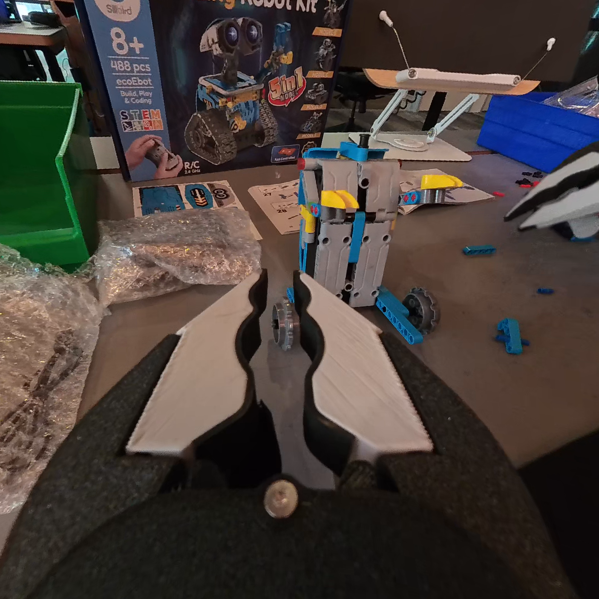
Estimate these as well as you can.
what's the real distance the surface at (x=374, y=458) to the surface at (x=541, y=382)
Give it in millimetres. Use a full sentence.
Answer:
Between the surface at (x=374, y=458) and the surface at (x=541, y=382), the distance is 245 millimetres.
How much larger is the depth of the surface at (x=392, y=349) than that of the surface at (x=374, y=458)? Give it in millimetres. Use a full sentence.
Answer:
Compared with the surface at (x=374, y=458), the surface at (x=392, y=349) is farther from the lens by 27 millimetres.
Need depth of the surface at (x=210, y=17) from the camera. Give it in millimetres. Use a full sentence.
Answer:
The distance from the camera to the surface at (x=210, y=17) is 339 millimetres.
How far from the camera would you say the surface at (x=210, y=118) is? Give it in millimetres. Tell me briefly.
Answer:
The depth of the surface at (x=210, y=118) is 413 millimetres.
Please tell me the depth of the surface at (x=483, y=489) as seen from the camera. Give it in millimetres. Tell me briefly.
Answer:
The depth of the surface at (x=483, y=489) is 58 millimetres.
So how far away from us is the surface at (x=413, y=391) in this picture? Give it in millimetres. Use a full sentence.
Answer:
From the lens, the surface at (x=413, y=391) is about 77 millimetres away.
